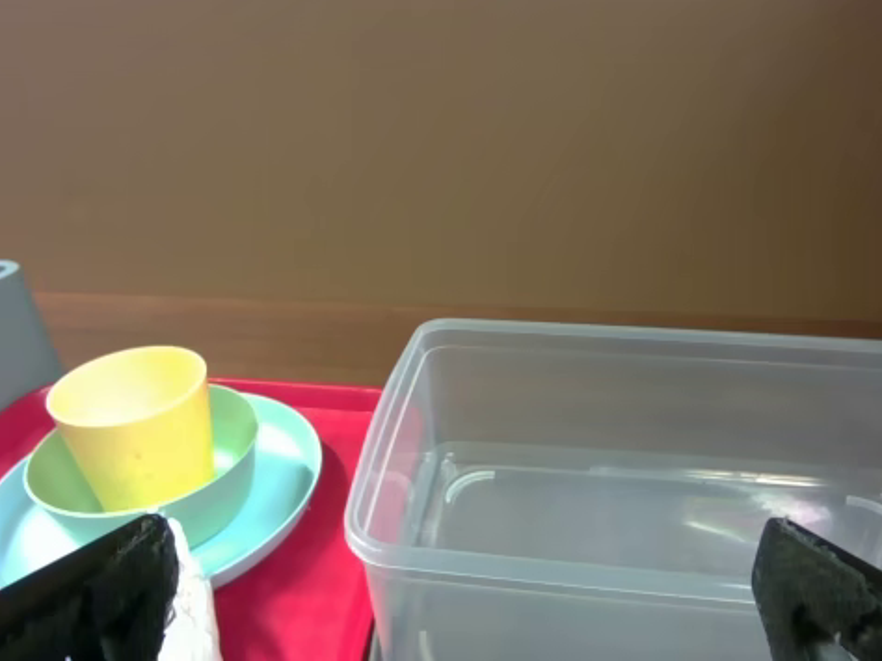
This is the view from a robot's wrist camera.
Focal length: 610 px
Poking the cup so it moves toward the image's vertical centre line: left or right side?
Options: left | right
left
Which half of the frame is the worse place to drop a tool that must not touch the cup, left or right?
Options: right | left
left
